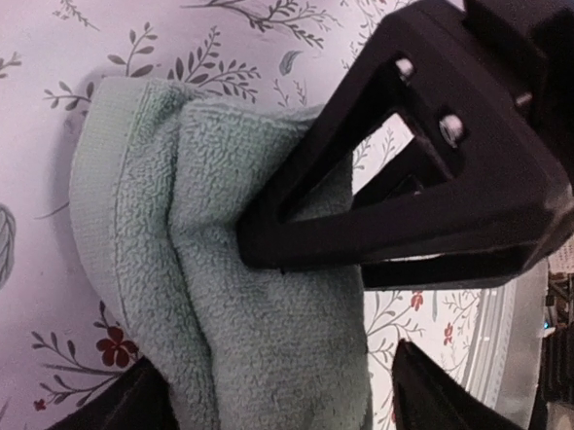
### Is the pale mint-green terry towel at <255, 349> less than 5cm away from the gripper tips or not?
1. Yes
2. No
1

